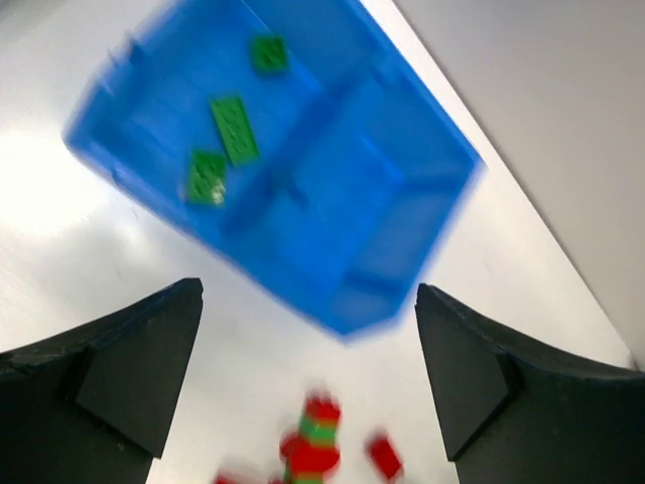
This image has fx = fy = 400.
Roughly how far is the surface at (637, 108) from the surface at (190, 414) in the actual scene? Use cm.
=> 56.0 cm.
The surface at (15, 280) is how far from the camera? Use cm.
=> 31.3 cm.
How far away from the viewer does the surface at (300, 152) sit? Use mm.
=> 402 mm.
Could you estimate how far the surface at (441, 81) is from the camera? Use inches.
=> 20.5 in.
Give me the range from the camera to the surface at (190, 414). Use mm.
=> 386 mm.
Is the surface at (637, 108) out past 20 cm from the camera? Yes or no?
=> Yes.
